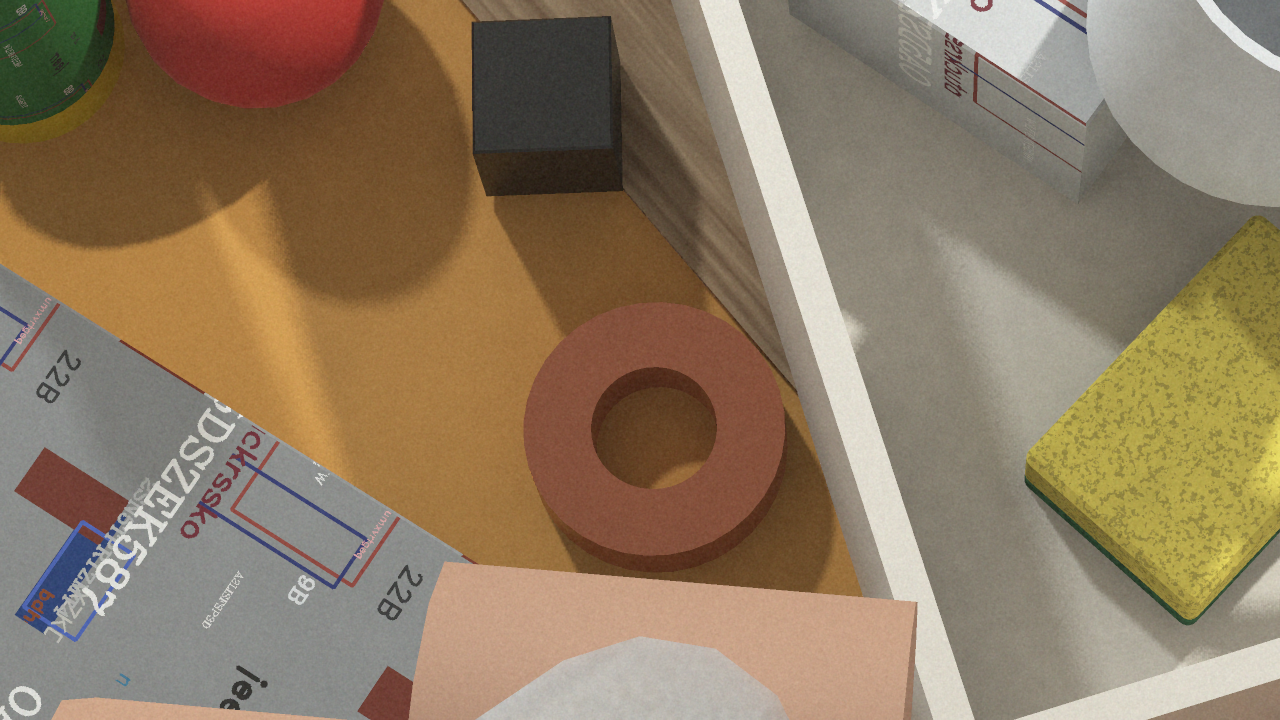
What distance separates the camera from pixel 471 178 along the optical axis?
108.7cm

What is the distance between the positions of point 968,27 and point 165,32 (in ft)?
0.671

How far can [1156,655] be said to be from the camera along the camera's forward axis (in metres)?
1.037

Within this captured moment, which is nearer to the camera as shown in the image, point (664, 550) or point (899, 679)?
point (899, 679)

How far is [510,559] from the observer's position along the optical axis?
1058 millimetres

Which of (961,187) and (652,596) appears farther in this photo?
(961,187)

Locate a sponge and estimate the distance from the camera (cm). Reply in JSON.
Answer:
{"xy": [1181, 436], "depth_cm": 102.7}

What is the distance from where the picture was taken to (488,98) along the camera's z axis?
1052 millimetres

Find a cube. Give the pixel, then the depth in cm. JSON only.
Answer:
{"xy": [547, 106], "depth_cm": 105.1}

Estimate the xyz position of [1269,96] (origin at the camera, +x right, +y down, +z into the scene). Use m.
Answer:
(0.141, -0.059, 0.925)

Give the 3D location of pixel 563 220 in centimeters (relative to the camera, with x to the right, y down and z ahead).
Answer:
(-2.0, -3.7, 108.3)

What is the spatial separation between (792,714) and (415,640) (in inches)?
8.27

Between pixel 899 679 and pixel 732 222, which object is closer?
pixel 899 679

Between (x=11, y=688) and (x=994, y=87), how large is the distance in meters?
0.284

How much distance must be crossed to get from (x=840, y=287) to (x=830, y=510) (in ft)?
0.193

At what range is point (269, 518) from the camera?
3.298 ft

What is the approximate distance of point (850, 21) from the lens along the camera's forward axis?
41.80 inches

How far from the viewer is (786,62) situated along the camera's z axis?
108.7 centimetres

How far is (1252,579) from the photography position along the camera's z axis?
1041 mm
